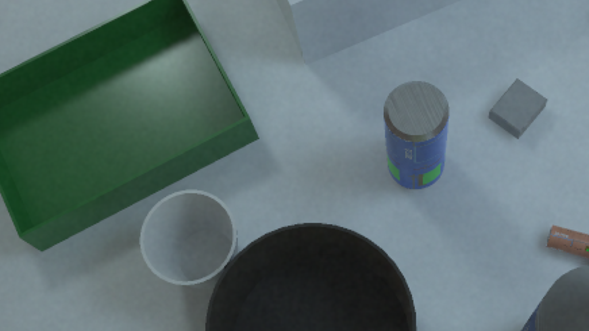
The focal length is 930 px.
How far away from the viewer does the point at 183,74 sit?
0.929 m

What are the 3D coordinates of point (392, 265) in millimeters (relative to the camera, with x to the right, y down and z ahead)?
(79, 81, 747)

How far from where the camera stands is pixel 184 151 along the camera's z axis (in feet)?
2.782

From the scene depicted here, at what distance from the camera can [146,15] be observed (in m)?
0.922

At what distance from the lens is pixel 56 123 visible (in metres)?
0.929

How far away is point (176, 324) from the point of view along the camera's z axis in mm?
850

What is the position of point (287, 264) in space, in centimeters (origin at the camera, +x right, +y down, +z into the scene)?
(-0.7, 9.1, 85.2)

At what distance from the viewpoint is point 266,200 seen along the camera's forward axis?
2.882 ft

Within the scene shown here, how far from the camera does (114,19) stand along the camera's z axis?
90.2 centimetres

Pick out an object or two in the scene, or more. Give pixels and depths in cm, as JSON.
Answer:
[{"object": "battery", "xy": [588, 246], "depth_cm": 80.6}, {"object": "can", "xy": [416, 134], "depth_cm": 73.9}]

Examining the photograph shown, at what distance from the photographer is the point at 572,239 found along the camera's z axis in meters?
0.809
